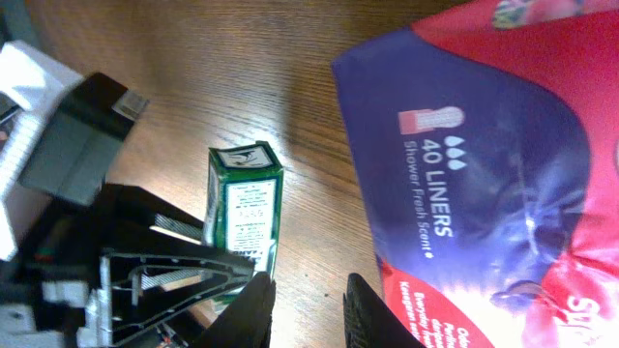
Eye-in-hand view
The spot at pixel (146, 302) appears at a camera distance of 17 cm.
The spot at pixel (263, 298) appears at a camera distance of 8 cm.
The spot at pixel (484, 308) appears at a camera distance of 9 cm.
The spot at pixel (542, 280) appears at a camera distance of 8 cm.
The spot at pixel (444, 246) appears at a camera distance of 9 cm.
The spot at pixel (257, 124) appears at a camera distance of 21 cm.
